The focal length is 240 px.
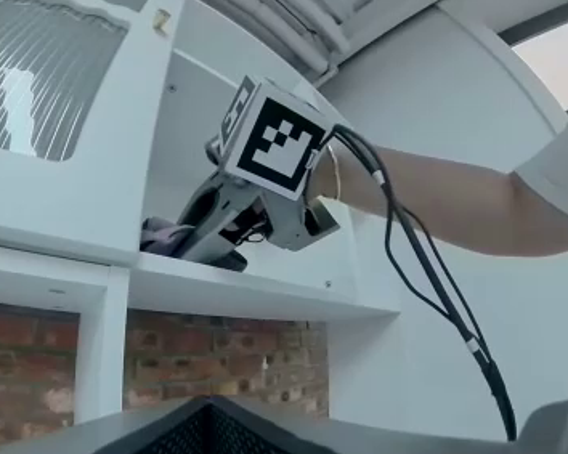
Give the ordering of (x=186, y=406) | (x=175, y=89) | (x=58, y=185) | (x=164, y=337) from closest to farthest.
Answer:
(x=186, y=406) < (x=58, y=185) < (x=175, y=89) < (x=164, y=337)

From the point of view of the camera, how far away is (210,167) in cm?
52.7

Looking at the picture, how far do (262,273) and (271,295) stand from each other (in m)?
0.325

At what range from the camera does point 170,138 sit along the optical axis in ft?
1.413

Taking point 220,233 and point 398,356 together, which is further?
point 398,356

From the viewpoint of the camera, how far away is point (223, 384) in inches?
19.32

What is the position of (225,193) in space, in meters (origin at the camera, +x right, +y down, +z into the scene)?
(-0.049, -0.030, 0.208)

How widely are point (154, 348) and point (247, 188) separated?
16.06 inches

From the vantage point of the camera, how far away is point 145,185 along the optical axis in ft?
0.543

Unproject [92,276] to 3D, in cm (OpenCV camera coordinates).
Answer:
(-12.4, 2.9, 12.3)

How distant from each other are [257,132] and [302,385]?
80.7cm

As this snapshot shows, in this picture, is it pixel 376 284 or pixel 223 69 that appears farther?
pixel 376 284

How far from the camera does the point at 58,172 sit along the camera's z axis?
0.383ft

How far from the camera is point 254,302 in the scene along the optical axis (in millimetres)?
325

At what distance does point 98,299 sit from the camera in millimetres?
144

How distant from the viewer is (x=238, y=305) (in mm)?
347

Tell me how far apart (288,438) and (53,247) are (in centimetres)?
16.2

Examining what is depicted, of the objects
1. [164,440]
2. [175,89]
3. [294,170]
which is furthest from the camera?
[175,89]

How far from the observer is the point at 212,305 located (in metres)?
0.338

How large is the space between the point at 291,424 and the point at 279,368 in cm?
67.2

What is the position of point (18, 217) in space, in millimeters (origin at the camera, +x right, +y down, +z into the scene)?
(-150, -14, 88)

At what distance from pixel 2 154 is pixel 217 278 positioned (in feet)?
0.641

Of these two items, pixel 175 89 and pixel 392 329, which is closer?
pixel 175 89
